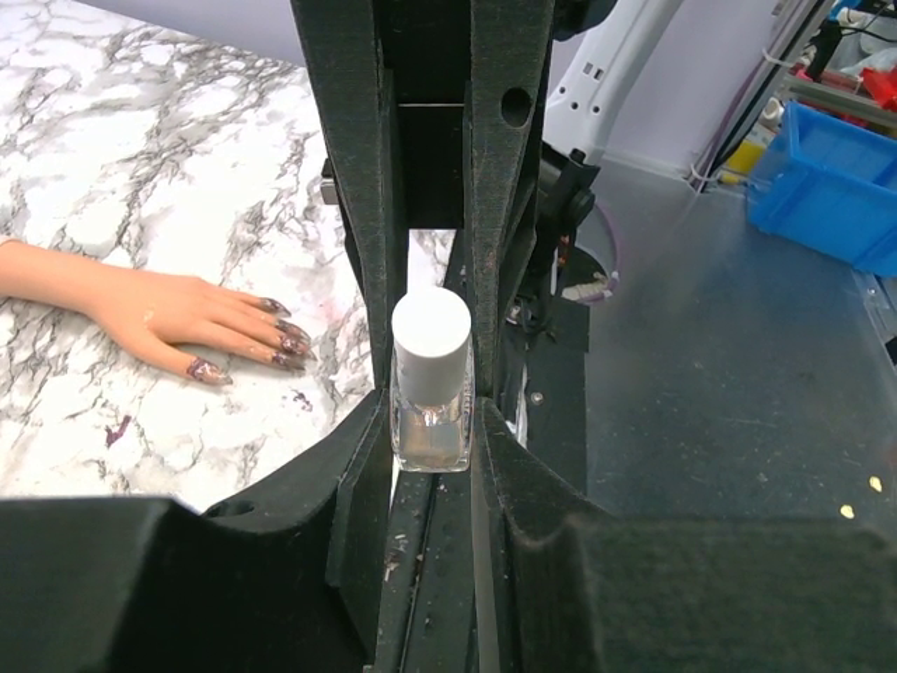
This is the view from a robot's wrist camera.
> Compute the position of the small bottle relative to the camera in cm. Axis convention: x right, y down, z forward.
[-0.4, 1.0, 11.5]
